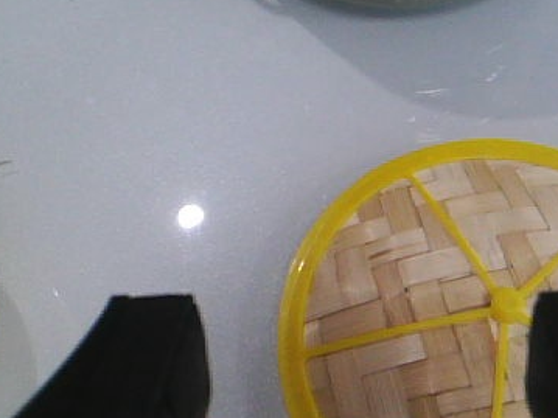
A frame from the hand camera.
Query: Compute the depth of the flat woven-bamboo lid seen at (509, 327) in camera coordinates.
[A] 0.353 m
[B] 0.214 m
[C] 0.956 m
[D] 0.581 m
Result: A
Query: Compute the depth of the surface at (80, 275) in camera coordinates.
[A] 0.716 m
[B] 0.442 m
Result: B
Query: Compute the depth of the surface at (355, 330) in camera coordinates.
[A] 0.242 m
[B] 0.375 m
Result: B
Query: Compute the depth of the surface at (557, 78) in camera coordinates.
[A] 0.055 m
[B] 0.112 m
[C] 0.227 m
[D] 0.462 m
Result: D
Query: Compute the depth of the surface at (129, 89) in camera coordinates.
[A] 0.894 m
[B] 0.502 m
Result: B
